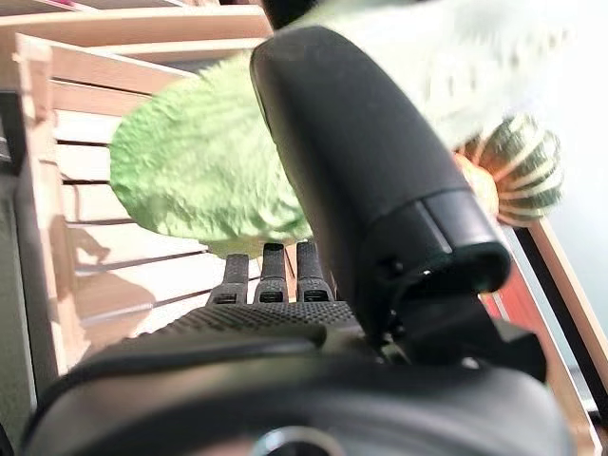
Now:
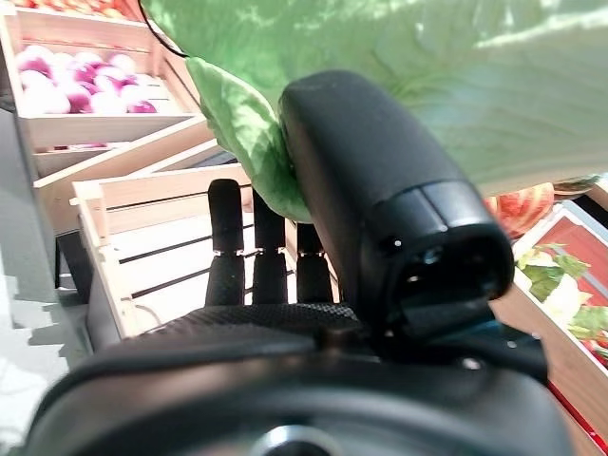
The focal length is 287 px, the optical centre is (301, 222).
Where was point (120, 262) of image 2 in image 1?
[58, 142]
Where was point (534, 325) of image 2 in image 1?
hidden
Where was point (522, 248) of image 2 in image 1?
hidden
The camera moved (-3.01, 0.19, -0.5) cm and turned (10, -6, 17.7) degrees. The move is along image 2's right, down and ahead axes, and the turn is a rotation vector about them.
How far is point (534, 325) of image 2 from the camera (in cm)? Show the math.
Match in image 1: hidden, so can't triangulate
Depth by eye ≈ 36.0 cm
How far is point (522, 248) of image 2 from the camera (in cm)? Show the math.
Match in image 1: hidden, so can't triangulate
Depth by eye ≈ 44.1 cm
